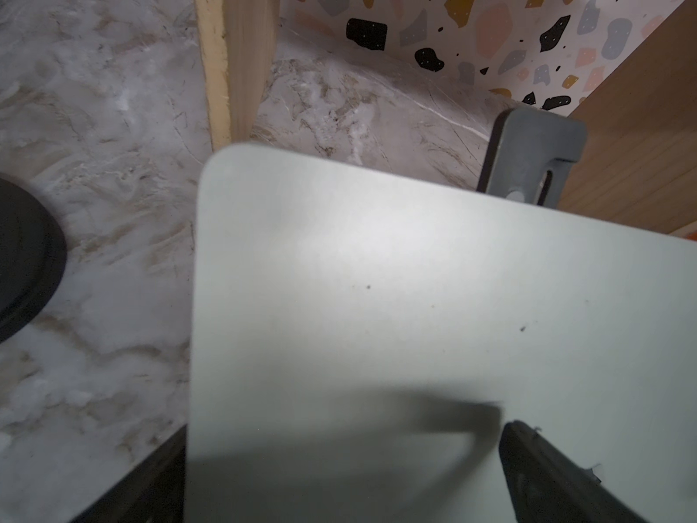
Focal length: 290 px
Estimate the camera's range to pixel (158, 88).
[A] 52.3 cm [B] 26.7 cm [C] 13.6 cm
B
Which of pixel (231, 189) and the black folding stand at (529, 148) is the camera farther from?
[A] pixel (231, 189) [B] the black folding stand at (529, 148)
B
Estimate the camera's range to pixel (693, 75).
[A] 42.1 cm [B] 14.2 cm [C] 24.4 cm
C
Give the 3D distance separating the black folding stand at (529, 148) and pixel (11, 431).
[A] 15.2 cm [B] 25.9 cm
B
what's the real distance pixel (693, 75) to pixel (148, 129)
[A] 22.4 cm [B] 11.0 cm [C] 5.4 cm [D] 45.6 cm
D
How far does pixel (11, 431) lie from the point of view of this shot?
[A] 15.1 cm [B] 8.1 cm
A
